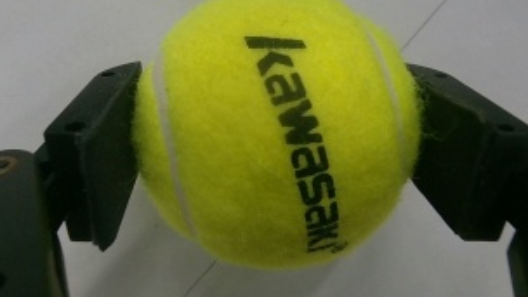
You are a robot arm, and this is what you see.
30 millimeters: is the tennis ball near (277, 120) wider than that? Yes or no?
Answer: Yes.
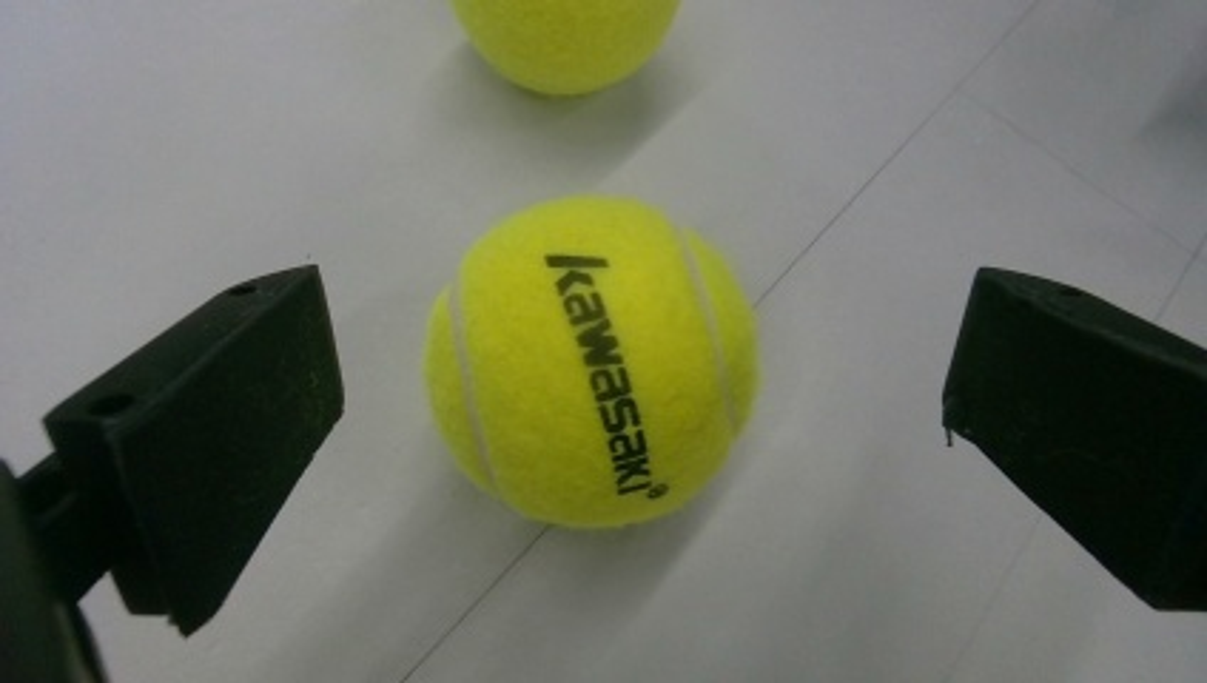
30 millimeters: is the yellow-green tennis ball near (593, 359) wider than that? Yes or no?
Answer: Yes.
